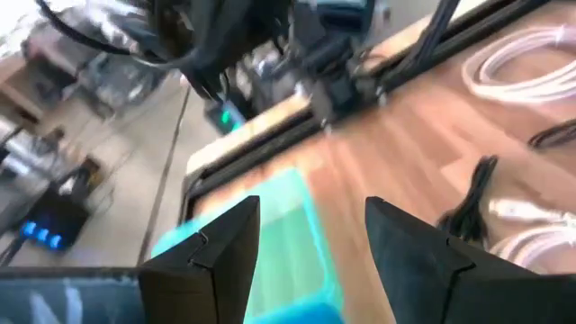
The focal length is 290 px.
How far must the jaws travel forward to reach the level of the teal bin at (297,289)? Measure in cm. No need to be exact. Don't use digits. Nineteen centimetres
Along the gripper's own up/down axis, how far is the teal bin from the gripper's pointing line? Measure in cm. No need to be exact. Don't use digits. Twenty-one centimetres down
